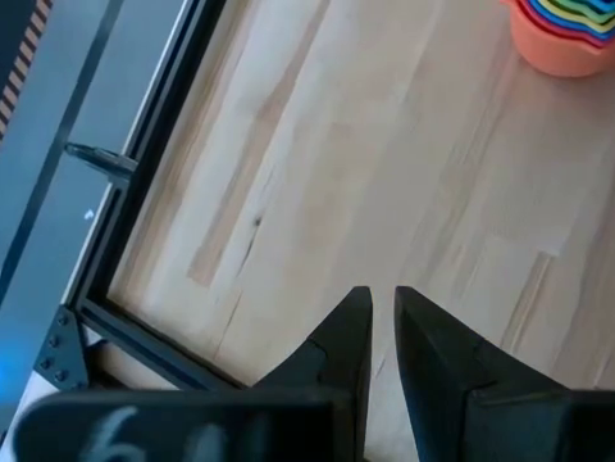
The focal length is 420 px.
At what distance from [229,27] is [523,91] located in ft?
0.81

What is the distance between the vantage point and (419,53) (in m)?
0.29

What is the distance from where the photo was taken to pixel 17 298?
1.72 meters

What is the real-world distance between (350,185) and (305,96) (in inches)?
3.24

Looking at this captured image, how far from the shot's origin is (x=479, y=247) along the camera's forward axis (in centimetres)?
26.3

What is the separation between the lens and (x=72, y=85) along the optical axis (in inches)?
67.94

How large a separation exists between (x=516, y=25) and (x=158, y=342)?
339mm

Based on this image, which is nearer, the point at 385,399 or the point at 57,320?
the point at 385,399

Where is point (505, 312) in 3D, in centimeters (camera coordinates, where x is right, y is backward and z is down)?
(12.6, -25.2, 5.2)

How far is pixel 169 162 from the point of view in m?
0.37

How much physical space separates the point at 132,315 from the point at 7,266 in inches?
68.46

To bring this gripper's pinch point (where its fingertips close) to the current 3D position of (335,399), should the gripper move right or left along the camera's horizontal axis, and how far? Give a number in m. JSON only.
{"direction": "left", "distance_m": 0.019}

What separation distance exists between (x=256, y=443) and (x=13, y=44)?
238.2cm

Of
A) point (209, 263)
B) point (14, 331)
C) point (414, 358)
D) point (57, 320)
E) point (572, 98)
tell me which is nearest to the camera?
point (414, 358)

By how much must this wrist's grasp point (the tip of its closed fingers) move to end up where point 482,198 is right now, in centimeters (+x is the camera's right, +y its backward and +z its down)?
(9.5, -15.8, -4.2)

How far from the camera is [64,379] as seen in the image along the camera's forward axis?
35.9cm

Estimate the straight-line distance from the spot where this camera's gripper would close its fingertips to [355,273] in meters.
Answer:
0.19

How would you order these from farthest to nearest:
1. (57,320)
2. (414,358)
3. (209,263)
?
1. (57,320)
2. (209,263)
3. (414,358)

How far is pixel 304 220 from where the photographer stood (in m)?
0.32

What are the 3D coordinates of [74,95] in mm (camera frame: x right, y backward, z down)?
(-903, -1713, -529)

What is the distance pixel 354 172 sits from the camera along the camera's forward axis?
0.30 m

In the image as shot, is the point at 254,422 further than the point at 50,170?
No

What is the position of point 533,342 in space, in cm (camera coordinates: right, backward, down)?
(14.1, -24.4, 6.9)

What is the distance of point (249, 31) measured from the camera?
14.02 inches

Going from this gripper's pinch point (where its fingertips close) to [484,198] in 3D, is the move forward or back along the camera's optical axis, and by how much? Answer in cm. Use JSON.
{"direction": "forward", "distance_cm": 15.8}

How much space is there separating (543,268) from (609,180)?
2.64 inches

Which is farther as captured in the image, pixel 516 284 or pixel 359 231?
pixel 359 231
